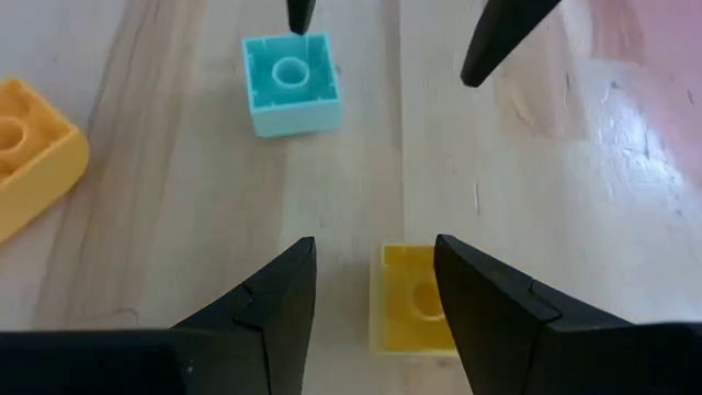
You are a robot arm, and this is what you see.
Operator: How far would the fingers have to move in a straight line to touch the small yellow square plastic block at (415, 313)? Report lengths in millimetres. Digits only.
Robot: 19
